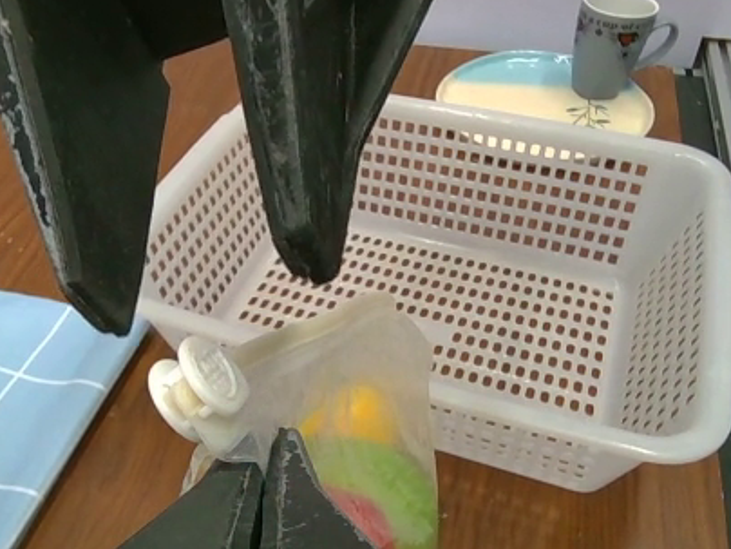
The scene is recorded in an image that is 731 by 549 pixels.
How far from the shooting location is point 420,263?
1.831 feet

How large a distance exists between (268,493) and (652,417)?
0.342 metres

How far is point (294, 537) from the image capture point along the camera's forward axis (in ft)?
0.278

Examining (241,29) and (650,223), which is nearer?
(241,29)

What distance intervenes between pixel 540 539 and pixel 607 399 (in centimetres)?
11.0

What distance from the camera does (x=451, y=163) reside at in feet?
1.787

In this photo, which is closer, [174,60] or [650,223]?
[650,223]

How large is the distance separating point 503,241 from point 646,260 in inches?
4.06

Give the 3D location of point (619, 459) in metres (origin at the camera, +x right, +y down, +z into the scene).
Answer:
(0.126, 0.092, 0.354)

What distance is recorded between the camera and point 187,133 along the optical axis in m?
0.710

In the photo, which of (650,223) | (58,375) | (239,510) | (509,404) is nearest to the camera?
(239,510)

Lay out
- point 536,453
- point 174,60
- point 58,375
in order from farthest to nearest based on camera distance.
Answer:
point 174,60 → point 58,375 → point 536,453

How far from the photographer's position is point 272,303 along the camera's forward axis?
525 millimetres

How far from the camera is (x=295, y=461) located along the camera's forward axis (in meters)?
0.117

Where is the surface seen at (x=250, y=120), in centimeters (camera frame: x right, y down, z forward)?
(-1.6, -2.1, 9.6)

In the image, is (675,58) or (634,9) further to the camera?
(675,58)

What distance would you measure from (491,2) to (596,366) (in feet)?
1.742

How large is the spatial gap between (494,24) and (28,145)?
844 mm

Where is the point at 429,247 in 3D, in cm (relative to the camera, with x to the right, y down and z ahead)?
(5.0, -2.1, 57.2)

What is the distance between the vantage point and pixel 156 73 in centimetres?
15.1

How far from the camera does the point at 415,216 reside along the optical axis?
57.3cm

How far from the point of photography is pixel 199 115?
0.737 metres

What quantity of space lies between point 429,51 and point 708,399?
58.9 centimetres
